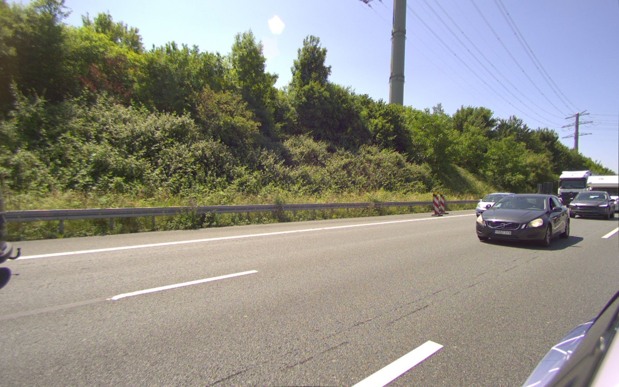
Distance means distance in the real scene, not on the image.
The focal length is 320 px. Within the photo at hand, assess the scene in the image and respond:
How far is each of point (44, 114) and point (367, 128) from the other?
1034 inches

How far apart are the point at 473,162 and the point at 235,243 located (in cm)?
4759

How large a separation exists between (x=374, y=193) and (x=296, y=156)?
6.59 metres

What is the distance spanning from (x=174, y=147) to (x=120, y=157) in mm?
2867

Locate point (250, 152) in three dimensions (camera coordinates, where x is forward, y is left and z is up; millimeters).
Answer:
(20677, 3530, 2348)

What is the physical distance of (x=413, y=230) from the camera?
12.1 meters

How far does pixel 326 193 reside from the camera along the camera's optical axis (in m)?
19.9

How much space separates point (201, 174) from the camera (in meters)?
16.5

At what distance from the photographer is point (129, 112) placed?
1787 centimetres

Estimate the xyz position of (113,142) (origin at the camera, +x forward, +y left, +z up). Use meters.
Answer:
(15.66, 9.39, 2.25)

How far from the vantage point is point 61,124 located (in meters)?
14.9

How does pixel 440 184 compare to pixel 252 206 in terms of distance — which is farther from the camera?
pixel 440 184

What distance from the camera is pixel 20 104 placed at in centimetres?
1439

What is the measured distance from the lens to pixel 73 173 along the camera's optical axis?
43.4 ft

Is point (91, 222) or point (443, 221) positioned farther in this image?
point (443, 221)

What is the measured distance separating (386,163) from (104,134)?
20.2 metres

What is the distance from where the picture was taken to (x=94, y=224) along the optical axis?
10899mm

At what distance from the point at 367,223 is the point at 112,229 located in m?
10.0

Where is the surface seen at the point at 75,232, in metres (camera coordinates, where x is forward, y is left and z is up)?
(10.20, 7.33, -1.29)

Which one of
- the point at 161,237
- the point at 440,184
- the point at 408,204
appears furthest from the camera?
the point at 440,184

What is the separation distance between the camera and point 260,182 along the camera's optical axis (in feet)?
63.6

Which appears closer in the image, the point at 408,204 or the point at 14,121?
the point at 14,121

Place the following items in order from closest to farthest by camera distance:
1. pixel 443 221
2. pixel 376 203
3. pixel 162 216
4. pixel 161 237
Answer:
pixel 161 237, pixel 162 216, pixel 443 221, pixel 376 203
